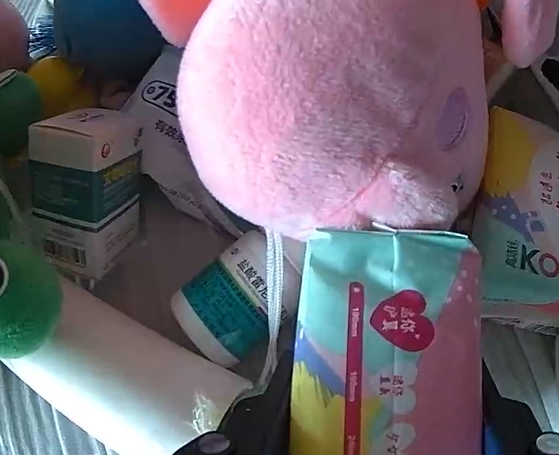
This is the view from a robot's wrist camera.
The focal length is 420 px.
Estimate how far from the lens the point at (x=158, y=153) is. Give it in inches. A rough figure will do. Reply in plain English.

About 7 inches.

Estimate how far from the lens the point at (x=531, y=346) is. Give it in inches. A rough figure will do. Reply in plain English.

About 6 inches.

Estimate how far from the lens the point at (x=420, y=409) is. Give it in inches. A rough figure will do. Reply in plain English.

About 3 inches.

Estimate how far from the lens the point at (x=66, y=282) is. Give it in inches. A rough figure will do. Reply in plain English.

About 5 inches.

